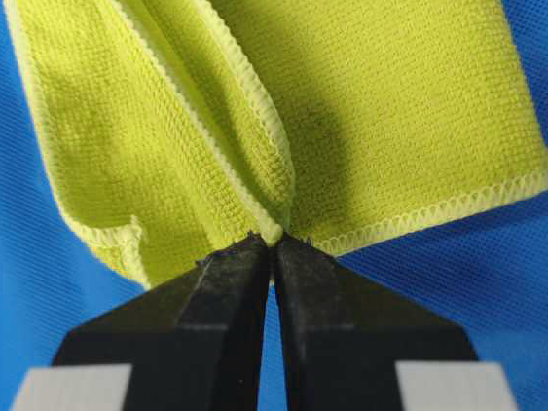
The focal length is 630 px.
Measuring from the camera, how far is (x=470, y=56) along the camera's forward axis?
17.7 cm

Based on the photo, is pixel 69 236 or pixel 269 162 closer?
pixel 269 162

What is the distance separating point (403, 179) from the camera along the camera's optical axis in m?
0.179

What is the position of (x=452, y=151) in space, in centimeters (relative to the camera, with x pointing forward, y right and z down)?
(17.7, 5.0, -1.5)

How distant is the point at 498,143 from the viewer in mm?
174

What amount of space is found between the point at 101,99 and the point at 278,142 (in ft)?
0.191

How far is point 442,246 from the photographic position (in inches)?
7.53

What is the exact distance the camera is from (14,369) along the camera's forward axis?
8.52 inches

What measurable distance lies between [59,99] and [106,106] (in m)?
0.013

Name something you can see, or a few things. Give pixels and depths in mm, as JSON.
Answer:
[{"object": "yellow towel", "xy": [361, 110], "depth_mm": 182}]

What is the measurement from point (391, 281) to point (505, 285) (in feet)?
0.110

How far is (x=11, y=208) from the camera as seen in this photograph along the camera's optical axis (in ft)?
0.720

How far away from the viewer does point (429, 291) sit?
0.633ft

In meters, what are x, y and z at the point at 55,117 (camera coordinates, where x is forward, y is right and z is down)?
(0.186, -0.064, -0.026)

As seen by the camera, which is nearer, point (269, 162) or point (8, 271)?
point (269, 162)

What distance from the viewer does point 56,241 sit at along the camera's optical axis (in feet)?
0.707

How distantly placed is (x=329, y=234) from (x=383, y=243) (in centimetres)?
2.3
